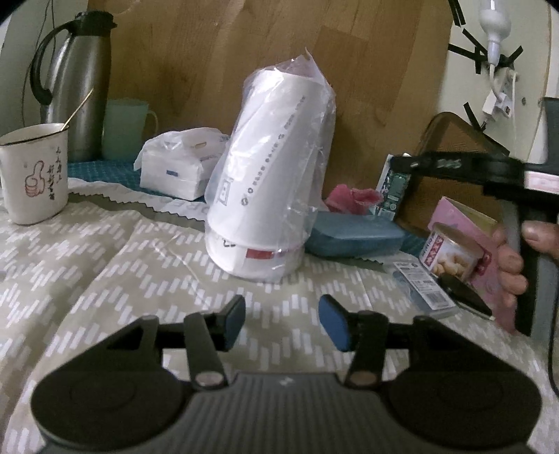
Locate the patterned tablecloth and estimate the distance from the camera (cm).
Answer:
(104,279), 14.7 cm

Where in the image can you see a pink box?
[471,238]

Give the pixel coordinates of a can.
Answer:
(450, 256)

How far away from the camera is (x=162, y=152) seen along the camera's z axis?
263 millimetres

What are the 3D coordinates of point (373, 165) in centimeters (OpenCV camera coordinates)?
(17.3, -14.6, 48.1)

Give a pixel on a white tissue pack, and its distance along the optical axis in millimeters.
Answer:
(182, 163), 266 millimeters

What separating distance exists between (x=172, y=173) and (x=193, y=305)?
0.577 ft

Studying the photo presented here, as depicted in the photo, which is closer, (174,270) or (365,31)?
(174,270)

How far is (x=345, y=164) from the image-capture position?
0.479 m

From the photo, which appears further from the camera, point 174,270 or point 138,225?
point 138,225

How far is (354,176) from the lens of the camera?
491 mm

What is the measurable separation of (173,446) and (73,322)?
12.9 centimetres

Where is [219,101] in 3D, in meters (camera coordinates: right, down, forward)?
(-0.120, -0.248, 0.409)

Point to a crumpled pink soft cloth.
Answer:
(353, 198)

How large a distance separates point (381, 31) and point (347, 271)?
44.3cm

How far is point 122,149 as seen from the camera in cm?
35.7

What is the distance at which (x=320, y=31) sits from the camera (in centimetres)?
34.8

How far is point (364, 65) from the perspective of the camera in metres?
0.381

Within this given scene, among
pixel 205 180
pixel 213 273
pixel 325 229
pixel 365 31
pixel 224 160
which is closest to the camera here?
pixel 224 160

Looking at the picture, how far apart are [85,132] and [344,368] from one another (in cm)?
46.3

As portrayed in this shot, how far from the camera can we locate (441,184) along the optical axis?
48.1 centimetres

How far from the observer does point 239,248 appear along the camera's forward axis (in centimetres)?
18.5
